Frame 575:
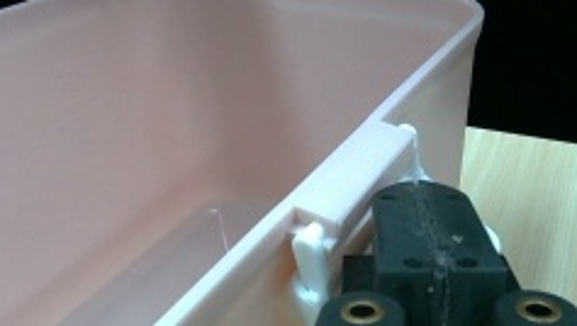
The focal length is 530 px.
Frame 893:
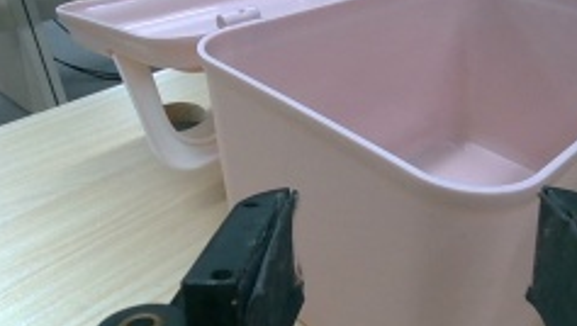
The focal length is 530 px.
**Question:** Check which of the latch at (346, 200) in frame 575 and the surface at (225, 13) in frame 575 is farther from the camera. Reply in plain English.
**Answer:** The surface at (225, 13) in frame 575 is further away.

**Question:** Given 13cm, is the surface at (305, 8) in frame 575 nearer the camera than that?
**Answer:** no

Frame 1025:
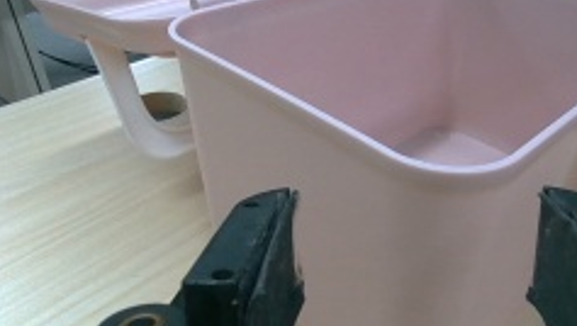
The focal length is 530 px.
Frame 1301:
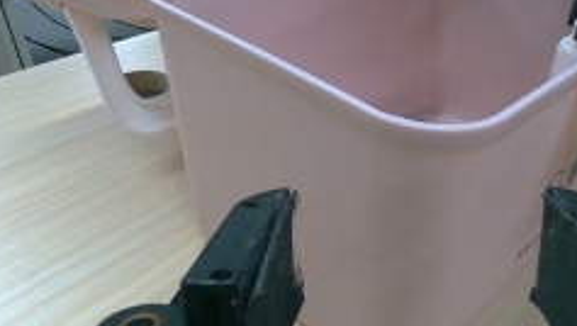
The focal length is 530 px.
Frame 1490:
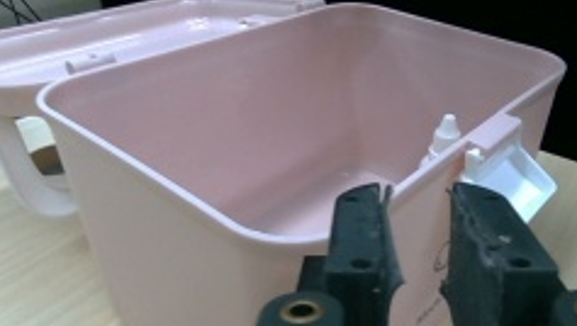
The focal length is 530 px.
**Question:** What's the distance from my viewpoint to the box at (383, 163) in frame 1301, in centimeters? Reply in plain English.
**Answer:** I'd say 14.2cm.

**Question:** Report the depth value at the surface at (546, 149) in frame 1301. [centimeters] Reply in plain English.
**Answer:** About 17.2cm from the camera.

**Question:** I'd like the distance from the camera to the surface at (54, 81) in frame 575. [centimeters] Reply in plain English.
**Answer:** Its depth is about 22.2cm.

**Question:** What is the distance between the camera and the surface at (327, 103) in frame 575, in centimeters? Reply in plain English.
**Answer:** Approximately 23.3cm.

